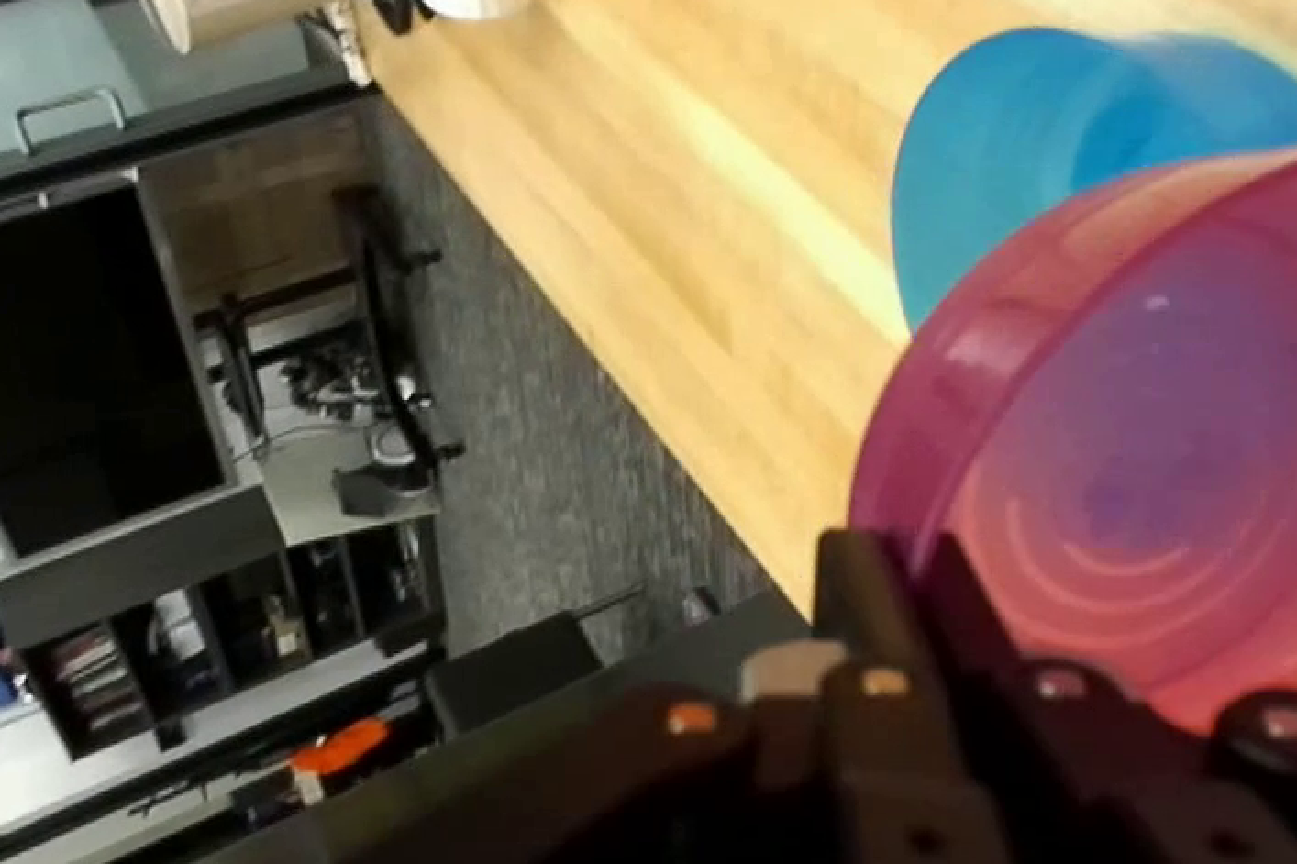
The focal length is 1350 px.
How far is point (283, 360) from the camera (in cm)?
489.7
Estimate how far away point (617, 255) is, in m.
0.629
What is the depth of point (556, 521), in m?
4.290
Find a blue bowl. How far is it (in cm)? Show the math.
Position in the image: (1057, 110)
Opposite edges: (892, 209), (1245, 49)
Size in pixels = sqrt((1245 - 892)^2 + (209 - 49)^2) = 388 px
Real size: about 8.9 cm
Depth = focal length * real size / size in pixels = 1350 * 8.9 / 388 = 31.0 cm
